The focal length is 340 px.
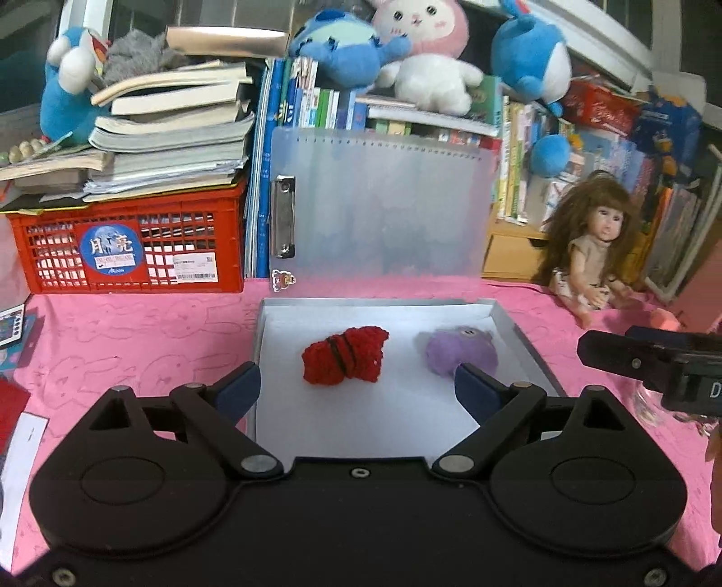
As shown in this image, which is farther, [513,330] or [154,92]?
[513,330]

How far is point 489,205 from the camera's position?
0.47m

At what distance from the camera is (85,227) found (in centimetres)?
33.4

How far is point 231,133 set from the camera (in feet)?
1.07

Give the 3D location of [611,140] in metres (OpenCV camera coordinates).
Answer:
(0.514, -0.294, 0.497)

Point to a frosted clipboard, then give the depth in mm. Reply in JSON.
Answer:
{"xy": [383, 208], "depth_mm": 439}

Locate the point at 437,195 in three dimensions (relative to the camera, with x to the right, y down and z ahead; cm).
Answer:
(10.8, -12.3, 45.0)

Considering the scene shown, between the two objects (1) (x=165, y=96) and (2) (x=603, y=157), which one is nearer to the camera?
(1) (x=165, y=96)

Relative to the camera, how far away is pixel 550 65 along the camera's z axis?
413 millimetres

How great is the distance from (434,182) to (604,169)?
0.39 meters

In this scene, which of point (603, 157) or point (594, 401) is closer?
point (594, 401)

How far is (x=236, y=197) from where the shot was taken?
1.186 feet

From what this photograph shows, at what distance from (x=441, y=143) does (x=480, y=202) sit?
10.9cm

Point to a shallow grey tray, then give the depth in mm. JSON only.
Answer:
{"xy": [379, 305], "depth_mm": 398}

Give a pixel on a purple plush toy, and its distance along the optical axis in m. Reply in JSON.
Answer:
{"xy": [460, 350], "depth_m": 0.337}

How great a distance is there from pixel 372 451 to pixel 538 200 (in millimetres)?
510

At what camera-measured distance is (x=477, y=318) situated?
1.403 feet

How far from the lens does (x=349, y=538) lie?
41 mm

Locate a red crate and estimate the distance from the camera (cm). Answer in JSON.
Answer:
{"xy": [130, 246], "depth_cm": 36.9}

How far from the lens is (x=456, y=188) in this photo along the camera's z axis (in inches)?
17.76

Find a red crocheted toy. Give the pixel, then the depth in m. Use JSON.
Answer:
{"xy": [344, 356], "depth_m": 0.304}

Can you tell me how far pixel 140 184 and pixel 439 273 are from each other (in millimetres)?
427
